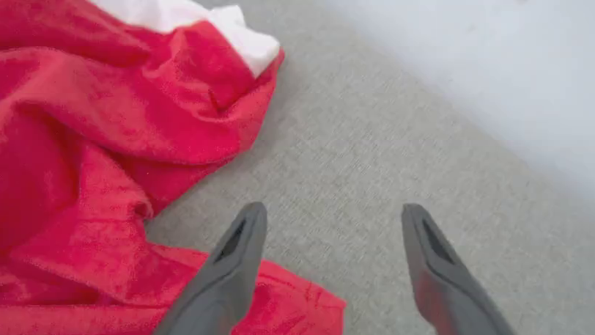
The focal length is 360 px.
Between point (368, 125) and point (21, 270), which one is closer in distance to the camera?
point (21, 270)

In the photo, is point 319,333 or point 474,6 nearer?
point 319,333

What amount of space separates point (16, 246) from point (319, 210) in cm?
13.7

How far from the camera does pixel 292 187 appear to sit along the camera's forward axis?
0.692 ft

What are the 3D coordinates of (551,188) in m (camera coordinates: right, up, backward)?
(0.192, -0.016, -0.254)

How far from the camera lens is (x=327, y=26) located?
292mm

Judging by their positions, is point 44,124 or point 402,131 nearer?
point 44,124

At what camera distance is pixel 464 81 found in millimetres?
352

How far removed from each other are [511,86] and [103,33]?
32.4cm

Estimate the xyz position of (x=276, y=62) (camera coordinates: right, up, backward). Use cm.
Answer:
(-1.3, 6.7, -23.3)

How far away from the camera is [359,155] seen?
9.13 inches

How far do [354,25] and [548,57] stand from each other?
19.9cm

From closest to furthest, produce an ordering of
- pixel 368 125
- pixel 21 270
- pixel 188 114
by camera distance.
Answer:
1. pixel 21 270
2. pixel 188 114
3. pixel 368 125

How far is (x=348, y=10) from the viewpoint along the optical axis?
38.9 cm

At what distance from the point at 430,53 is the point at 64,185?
12.92 inches

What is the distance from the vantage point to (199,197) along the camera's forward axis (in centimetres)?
19.9

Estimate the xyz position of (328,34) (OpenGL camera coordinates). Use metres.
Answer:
(0.025, 0.106, -0.287)

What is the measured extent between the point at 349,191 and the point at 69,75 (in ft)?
0.50

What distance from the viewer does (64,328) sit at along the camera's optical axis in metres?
0.14

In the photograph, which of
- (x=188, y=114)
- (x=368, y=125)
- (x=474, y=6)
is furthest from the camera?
(x=474, y=6)

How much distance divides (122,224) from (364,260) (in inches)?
4.72

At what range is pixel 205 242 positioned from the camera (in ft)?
0.62

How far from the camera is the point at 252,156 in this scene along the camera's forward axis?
21.6cm
